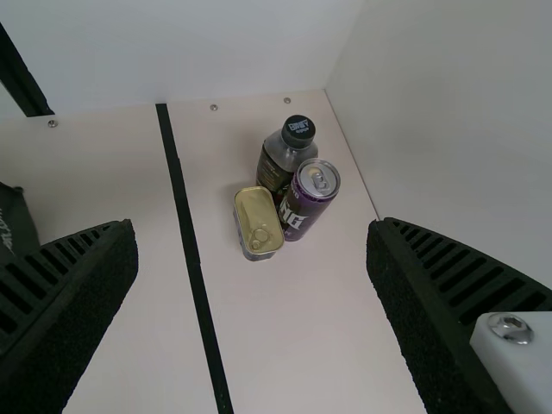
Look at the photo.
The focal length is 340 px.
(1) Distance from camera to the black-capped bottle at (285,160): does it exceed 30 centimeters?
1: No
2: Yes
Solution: 2
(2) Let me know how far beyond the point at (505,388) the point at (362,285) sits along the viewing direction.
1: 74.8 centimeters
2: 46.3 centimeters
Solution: 2
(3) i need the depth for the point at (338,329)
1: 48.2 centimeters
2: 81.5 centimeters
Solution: 1
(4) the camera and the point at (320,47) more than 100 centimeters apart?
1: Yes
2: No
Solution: 2
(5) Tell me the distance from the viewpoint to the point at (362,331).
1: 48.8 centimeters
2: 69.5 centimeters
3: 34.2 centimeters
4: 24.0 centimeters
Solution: 1
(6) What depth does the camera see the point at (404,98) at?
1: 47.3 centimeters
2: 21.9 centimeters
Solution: 1
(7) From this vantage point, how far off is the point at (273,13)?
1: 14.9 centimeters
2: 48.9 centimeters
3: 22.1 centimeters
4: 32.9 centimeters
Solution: 2
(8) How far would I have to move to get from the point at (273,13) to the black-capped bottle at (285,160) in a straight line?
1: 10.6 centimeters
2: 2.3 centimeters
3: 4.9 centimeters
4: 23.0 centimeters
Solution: 4
